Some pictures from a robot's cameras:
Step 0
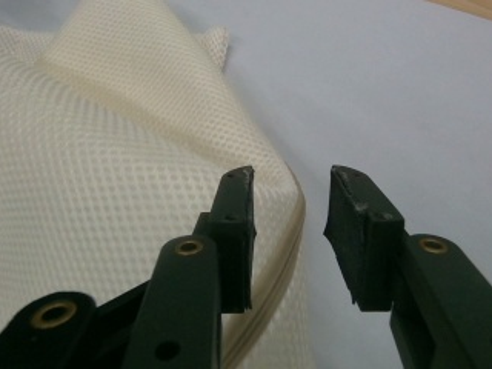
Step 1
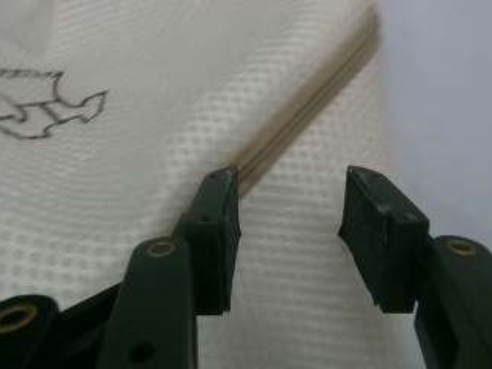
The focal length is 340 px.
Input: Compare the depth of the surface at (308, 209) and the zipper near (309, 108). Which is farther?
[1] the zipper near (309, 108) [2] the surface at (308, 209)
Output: 1
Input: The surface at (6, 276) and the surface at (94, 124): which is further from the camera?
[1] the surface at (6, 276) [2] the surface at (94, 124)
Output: 2
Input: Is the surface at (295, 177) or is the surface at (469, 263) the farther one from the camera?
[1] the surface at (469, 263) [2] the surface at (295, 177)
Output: 2
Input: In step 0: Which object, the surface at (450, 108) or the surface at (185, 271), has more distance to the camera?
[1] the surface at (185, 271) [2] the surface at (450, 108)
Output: 2
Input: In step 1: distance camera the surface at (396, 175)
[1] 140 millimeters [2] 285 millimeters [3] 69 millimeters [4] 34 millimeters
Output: 1
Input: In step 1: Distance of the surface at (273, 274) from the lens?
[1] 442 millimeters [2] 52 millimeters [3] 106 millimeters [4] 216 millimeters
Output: 3
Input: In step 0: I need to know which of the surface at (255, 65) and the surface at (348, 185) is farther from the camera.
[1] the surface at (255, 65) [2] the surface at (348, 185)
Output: 1
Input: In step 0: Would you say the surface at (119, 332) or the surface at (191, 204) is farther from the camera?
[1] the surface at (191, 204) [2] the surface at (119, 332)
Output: 1
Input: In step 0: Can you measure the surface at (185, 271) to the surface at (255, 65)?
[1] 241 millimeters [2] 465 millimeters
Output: 1
